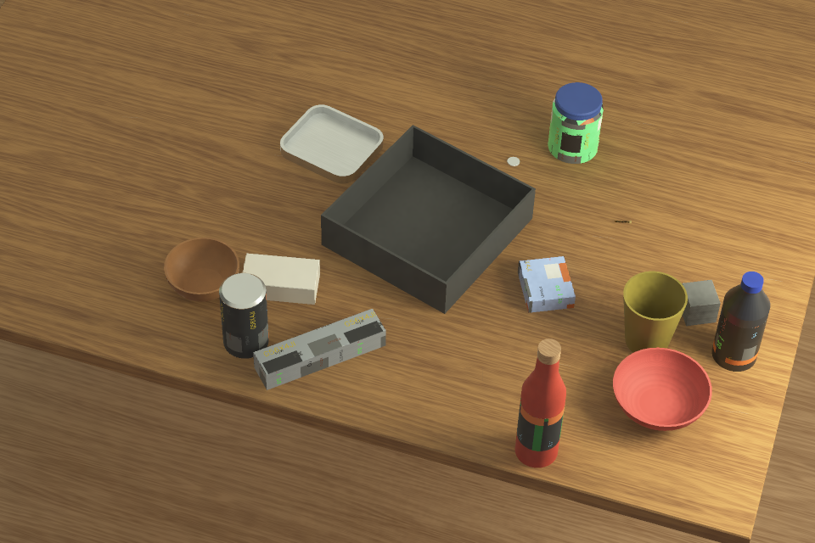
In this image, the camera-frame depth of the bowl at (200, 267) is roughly 9.2 feet.
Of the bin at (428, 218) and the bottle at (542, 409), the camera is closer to the bottle.
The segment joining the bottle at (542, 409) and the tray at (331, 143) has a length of 2.3 feet.
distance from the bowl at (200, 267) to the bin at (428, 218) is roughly 1.2 feet
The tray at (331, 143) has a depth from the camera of 9.8 feet.
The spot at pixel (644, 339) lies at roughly 8.8 feet from the camera.
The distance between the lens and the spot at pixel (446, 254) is 9.3 feet.
